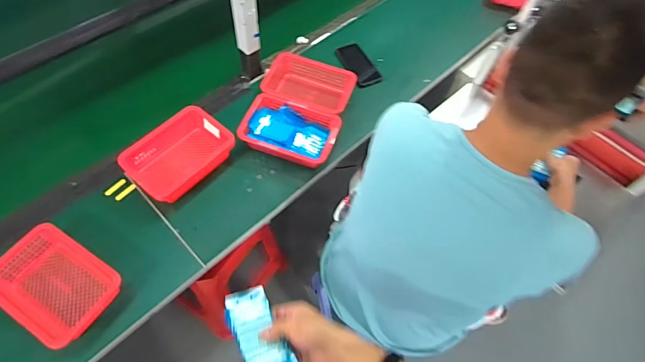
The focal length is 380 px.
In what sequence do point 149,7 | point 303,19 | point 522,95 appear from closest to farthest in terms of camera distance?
point 522,95 < point 149,7 < point 303,19

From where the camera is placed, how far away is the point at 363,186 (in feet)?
2.292

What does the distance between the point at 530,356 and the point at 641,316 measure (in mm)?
525

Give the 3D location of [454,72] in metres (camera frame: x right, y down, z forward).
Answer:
(0.413, -0.340, 1.201)

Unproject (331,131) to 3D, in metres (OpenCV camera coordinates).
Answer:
(0.022, -0.119, 0.924)

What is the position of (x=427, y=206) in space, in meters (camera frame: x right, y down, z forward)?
(0.172, 0.043, 0.630)

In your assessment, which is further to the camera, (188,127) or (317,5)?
(317,5)

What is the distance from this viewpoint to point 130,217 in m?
0.861

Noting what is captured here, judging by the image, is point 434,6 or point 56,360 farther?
point 434,6

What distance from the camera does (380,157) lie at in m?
0.666

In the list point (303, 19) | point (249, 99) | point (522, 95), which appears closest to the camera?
point (522, 95)

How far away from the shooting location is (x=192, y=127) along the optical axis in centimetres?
91.7

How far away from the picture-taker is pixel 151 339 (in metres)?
1.432

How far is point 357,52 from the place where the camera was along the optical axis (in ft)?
3.709

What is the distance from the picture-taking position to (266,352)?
0.502 m

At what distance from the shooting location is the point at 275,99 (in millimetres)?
956

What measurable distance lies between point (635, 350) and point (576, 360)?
0.251m

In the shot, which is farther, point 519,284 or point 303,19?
point 303,19

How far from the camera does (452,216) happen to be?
0.618 metres

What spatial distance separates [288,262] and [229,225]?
69.3cm

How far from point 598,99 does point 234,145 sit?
0.689m

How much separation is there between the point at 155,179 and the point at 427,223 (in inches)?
23.12

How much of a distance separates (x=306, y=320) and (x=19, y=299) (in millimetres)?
569
